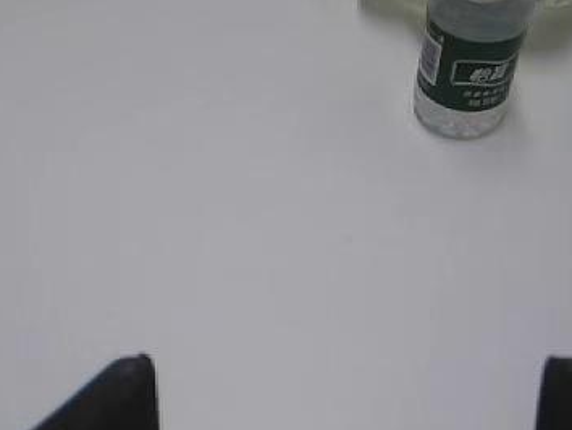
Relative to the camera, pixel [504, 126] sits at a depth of 19.8in.
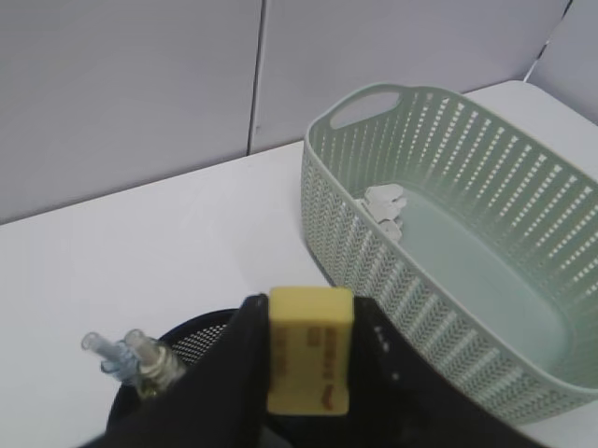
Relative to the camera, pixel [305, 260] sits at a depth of 12.6in.
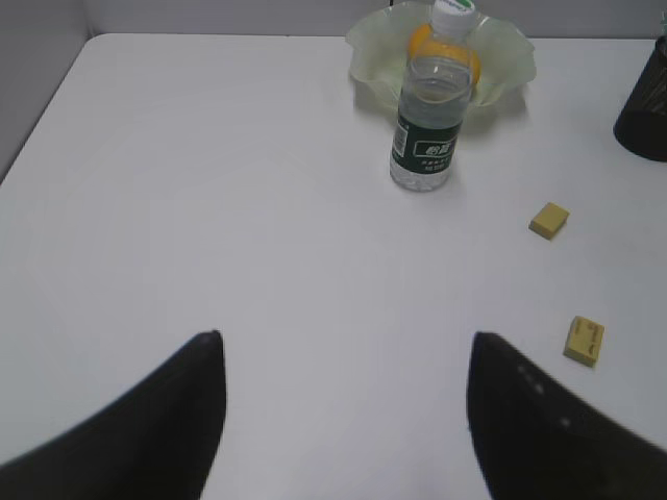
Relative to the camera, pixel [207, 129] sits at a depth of 22.0in.
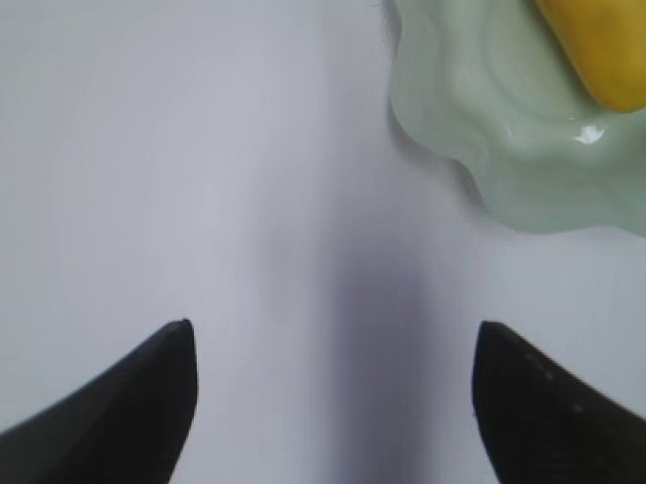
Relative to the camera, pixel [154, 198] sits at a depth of 10.9in.
